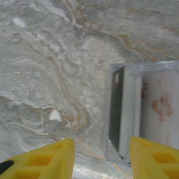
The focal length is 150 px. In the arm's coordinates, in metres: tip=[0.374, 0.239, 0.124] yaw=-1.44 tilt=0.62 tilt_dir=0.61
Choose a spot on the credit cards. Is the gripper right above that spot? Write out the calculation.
Credit cards: at (124, 112)
Going straight down, the gripper lands at: (117, 131)
Gap right in the picture ≈ 0.007 m
Gap up in the picture ≈ 0.018 m
Picture right, in the arm's axes = (cos(yaw), sin(yaw)) = (cos(-1.44), sin(-1.44)) = (0.130, -0.991)
Picture up, in the arm's axes = (-sin(yaw), cos(yaw)) = (0.991, 0.130)
Move = gap right * picture right + gap up * picture up = 0.007 * (0.130, -0.991) + 0.018 * (0.991, 0.130) = (0.019, -0.005) m
Target = tip + move = (0.374, 0.239) + (0.019, -0.005) = (0.393, 0.234) m
Distance to move = sqrt(0.019^2 + (-0.005)^2) = 0.01965 m
Lined up (within 0.02 m)? 0.01965 < 0.02, so yes
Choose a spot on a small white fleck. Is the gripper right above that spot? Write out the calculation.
Small white fleck: at (54, 115)
Going straight down, the gripper lands at: (117, 131)
Gap right in the picture ≈ -0.111 m
Gap up in the picture ≈ 0.011 m
Picture right, in the arm's axes = (cos(yaw), sin(yaw)) = (cos(-1.44), sin(-1.44)) = (0.130, -0.991)
Picture up, in the arm's axes = (-sin(yaw), cos(yaw)) = (0.991, 0.130)
Move = gap right * picture right + gap up * picture up = -0.111 * (0.130, -0.991) + 0.011 * (0.991, 0.130) = (-0.004, 0.111) m
Target = tip + move = (0.374, 0.239) + (-0.004, 0.111) = (0.370, 0.350) m
Distance to move = sqrt((-0.004)^2 + 0.111^2) = 0.111 m
Lined up (within 0.02 m)? 0.111 >= 0.02, so no
